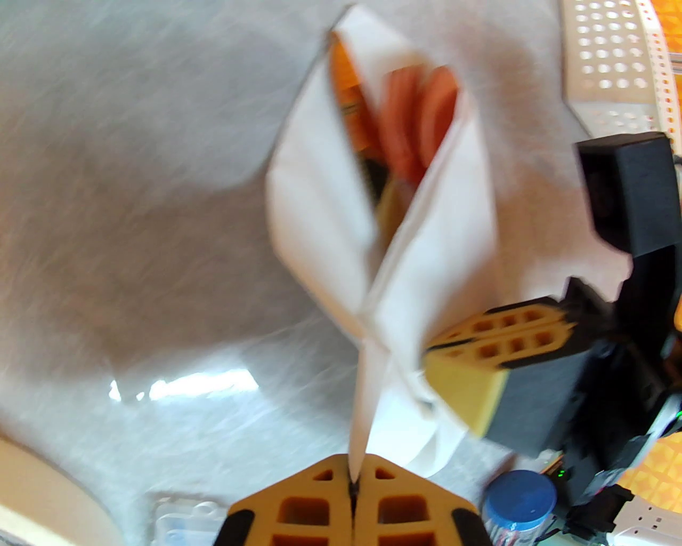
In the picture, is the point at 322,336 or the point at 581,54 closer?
the point at 322,336

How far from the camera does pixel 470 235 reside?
0.473ft

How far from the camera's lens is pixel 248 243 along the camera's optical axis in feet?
0.385

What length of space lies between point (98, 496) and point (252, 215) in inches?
5.39

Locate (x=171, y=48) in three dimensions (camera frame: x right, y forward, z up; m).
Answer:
(-0.056, 0.085, 0.077)

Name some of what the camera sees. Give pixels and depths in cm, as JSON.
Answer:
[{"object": "utensils", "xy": [396, 133], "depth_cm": 12.5}]

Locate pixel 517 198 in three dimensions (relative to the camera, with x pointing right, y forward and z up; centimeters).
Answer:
(10.1, 18.6, 5.0)

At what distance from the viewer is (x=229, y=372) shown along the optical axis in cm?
12.4

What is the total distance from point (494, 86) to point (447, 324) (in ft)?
0.432

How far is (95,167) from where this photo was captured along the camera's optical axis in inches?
3.34

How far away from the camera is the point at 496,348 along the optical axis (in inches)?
5.22

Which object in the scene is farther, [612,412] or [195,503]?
[195,503]

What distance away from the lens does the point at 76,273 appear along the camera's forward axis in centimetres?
8.9

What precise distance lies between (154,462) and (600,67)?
34.9cm

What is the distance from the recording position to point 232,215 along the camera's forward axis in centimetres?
11.2

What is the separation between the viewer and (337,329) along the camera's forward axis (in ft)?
0.471

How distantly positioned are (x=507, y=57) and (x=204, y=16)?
16.8cm

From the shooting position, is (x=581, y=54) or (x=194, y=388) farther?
(x=581, y=54)
